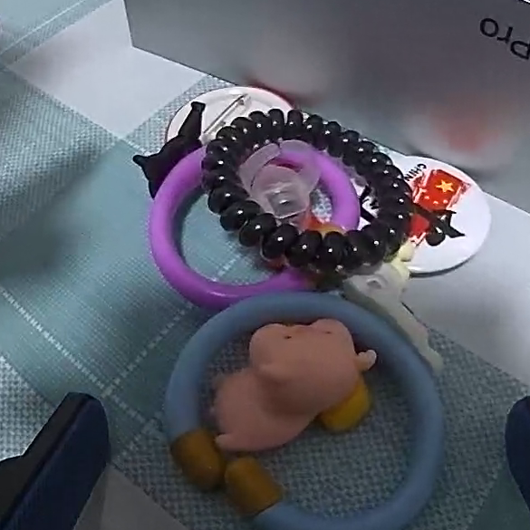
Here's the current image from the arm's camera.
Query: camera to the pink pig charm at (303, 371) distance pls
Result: 10.5 cm
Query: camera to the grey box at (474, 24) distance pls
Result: 12.1 cm
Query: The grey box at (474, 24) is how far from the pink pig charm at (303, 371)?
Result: 8.8 cm
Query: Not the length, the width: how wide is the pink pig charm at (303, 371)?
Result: 2.1 cm
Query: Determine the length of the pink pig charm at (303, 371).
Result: 3.3 cm
